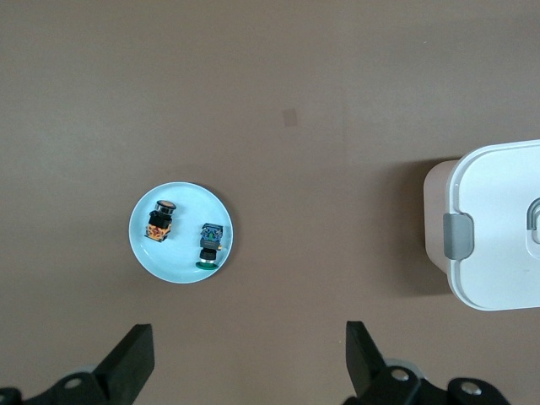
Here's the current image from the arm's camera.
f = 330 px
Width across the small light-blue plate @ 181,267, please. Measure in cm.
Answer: Around 18.7 cm.
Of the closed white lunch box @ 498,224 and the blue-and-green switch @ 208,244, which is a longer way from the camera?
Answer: The blue-and-green switch.
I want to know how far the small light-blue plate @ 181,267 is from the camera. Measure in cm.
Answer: Around 60.4 cm.
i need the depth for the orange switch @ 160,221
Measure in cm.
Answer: Around 56.3 cm.
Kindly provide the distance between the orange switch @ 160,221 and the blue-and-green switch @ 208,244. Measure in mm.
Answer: Around 91 mm.
